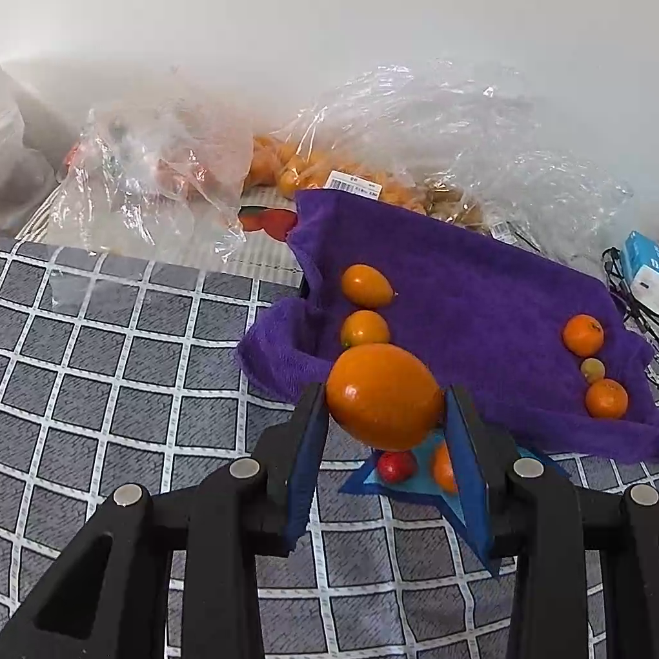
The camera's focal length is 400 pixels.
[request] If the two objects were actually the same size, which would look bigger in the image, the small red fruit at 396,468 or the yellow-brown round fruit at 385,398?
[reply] the yellow-brown round fruit
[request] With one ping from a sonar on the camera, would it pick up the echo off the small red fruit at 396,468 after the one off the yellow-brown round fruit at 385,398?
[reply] yes
